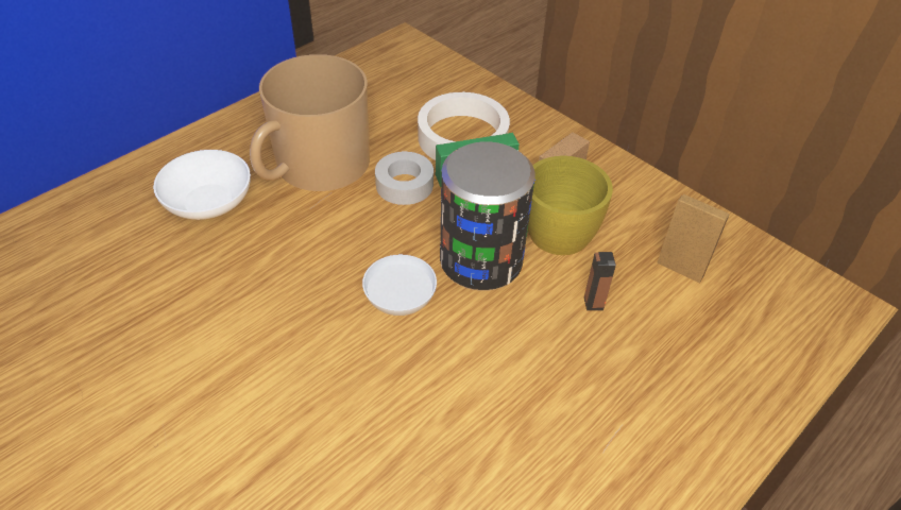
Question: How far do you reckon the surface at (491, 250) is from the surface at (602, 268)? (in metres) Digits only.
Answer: 0.090

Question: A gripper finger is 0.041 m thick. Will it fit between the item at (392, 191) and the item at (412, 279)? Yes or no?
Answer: yes

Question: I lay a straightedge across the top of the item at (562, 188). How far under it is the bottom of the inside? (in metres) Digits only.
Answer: 0.053

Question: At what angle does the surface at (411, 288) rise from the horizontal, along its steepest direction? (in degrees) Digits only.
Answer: 0

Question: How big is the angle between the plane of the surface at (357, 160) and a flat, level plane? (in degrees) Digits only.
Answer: 88

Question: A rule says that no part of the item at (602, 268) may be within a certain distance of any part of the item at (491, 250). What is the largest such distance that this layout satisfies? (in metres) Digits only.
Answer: 0.059

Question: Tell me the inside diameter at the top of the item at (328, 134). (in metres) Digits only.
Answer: 0.094

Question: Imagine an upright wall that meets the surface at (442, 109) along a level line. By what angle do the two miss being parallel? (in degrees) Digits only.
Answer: 0

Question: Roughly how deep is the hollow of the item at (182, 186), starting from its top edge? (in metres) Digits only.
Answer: 0.025

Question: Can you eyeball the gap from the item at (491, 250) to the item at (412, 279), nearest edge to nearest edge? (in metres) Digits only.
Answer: 0.010

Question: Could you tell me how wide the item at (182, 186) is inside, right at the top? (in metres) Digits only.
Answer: 0.083

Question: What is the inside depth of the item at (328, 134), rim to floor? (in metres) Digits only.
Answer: 0.083

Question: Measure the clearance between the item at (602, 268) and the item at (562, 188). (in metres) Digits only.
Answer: 0.041

